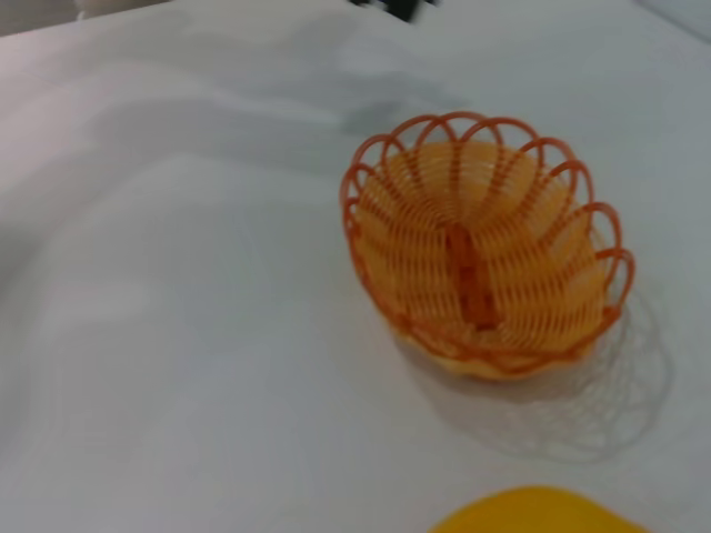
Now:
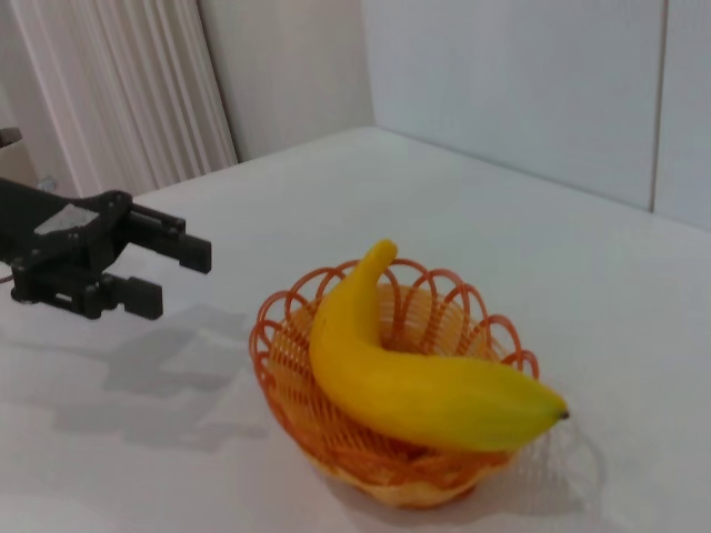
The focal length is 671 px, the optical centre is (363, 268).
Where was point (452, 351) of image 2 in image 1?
[544, 229]
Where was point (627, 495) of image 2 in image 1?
[687, 411]
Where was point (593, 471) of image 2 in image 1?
[660, 380]
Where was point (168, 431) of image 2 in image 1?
[254, 252]
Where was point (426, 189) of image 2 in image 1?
[557, 27]
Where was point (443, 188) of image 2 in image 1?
[577, 29]
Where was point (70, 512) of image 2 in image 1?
[161, 310]
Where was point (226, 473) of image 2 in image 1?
[302, 304]
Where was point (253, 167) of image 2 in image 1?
out of view
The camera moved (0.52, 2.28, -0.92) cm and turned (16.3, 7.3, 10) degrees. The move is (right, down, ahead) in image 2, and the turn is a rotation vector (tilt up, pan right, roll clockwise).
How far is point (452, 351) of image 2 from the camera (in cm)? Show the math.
In image 1: (544, 229)
Lens distortion: small
Without the rotation = (544, 229) rotated by (-16.3, -7.3, -10) degrees = (464, 397)
Parallax in y = 397 − 351 = 46 px
Pixels from centre = 397 − 268 = 129 px
Depth = (focal length × move down − pixels from centre × move ahead) ÷ parallax = (671 × 2.28 − 129 × (-0.92)) ÷ 46 = (1529.88 − (-118.68)) ÷ 46 = 1648.56 ÷ 46 = 35.8 cm
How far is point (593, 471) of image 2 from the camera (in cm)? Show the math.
In image 1: (660, 380)
Lens distortion: small
Without the rotation = (660, 380) rotated by (-16.3, -7.3, -10) degrees = (614, 530)
Parallax in y = 530 − 471 = 59 px
Pixels from centre = 530 − 268 = 262 px
Depth = (focal length × move down − pixels from centre × move ahead) ÷ parallax = (671 × 2.28 − 262 × (-0.92)) ÷ 59 = (1529.88 − (-241.04)) ÷ 59 = 1770.92 ÷ 59 = 30.0 cm
